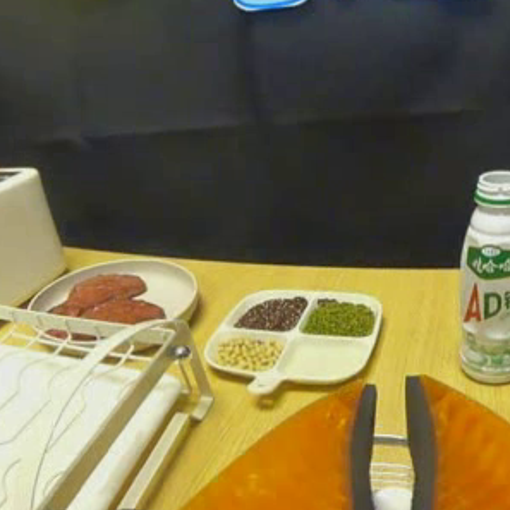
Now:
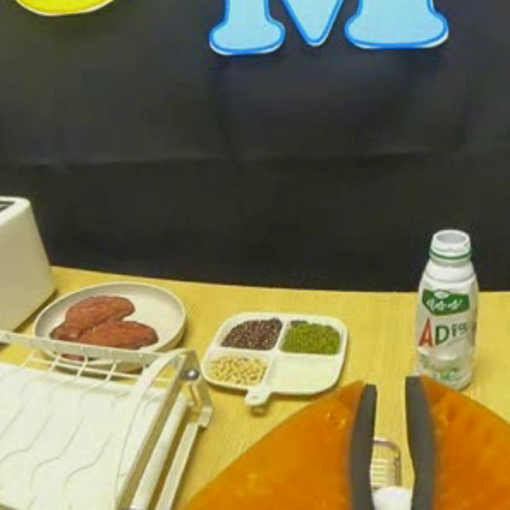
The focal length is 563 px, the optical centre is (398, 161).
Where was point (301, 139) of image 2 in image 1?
[336, 100]
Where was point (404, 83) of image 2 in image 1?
[447, 33]
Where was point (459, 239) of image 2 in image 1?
out of view
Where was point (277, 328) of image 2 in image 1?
[301, 308]
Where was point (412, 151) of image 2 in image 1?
[461, 110]
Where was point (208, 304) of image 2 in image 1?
[228, 283]
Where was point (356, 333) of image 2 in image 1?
[392, 313]
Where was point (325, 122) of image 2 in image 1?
[362, 80]
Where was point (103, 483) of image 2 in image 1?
[54, 472]
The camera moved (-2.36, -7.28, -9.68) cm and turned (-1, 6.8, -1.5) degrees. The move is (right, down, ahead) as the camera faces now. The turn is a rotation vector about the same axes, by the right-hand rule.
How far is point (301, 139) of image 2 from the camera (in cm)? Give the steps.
Match in image 1: (336, 100)
Lens distortion: too large to triangulate
Depth by eye ≈ 82.4 cm
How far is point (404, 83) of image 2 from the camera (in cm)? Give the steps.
Match in image 1: (447, 33)
Lens distortion: too large to triangulate
Depth by eye ≈ 80.6 cm
